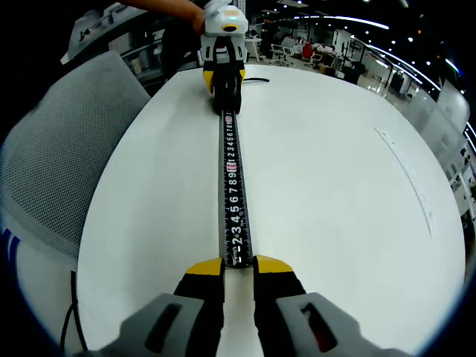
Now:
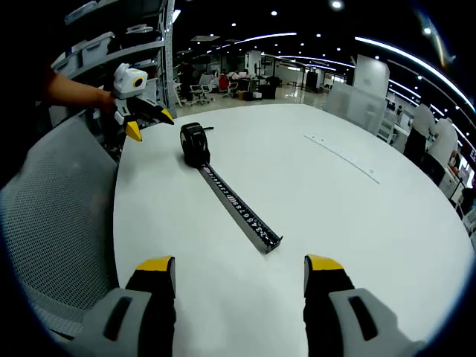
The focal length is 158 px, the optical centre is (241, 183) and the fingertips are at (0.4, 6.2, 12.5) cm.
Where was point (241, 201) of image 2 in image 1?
[241, 174]
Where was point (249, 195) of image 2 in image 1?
[263, 175]
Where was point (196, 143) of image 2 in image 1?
[224, 82]
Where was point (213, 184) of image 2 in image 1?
[221, 139]
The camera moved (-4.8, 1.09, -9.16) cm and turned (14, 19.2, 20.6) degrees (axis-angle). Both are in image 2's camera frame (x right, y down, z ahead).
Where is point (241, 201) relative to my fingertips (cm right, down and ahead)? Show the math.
In image 1: (241, 174)
Lens distortion: small
With the camera's turn undone = (241, 174) rotated by (-14, -19.2, -20.6) degrees = (190, 224)
Shift in x = 190 − 241 = -51 px
Pixels from centre = 190 − 241 = -51 px
Depth = (focal length × move right − pixels from centre × move ahead) ÷ shift = (158 × (-4.8) − (-51) × (-9.16)) ÷ (-51) = (-758.4 − 467.16) ÷ (-51) = -1225.56 ÷ (-51) = 24.0 cm
Right of the camera = (x − centre x) × depth ÷ focal length = (241 − 241) × 24.0 ÷ 158 = 0.0 cm
Down from the camera = (y − centre y) × depth ÷ focal length = (201 − 183) × 24.0 ÷ 158 = 2.7 cm
Offset = (right, down, depth) − fingertips = (0.0, 2.7, 24.0) − (0.4, 6.2, 12.5) = (-0.4, -3.5, 11.5) cm
Is that point where the fingertips would close? no
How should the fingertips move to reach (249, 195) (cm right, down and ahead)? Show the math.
In image 1: (263, 175)
Lens distortion: small
With the camera's turn undone = (263, 175) rotated by (-14, -19.2, -20.6) degrees = (213, 216)
Shift in x = 213 − 249 = -36 px
Pixels from centre = 213 − 241 = -28 px
Depth = (focal length × move right − pixels from centre × move ahead) ÷ shift = (158 × (-4.8) − (-28) × (-9.16)) ÷ (-36) = (-758.4 − 256.48) ÷ (-36) = -1014.88 ÷ (-36) = 28.2 cm
Right of the camera = (x − centre x) × depth ÷ focal length = (249 − 241) × 28.2 ÷ 158 = 1.4 cm
Down from the camera = (y − centre y) × depth ÷ focal length = (195 − 183) × 28.2 ÷ 158 = 2.1 cm
Offset = (right, down, depth) − fingertips = (1.4, 2.1, 28.2) − (0.4, 6.2, 12.5) = (1.0, -4.1, 15.7) cm
Is that point where the fingertips would close? no
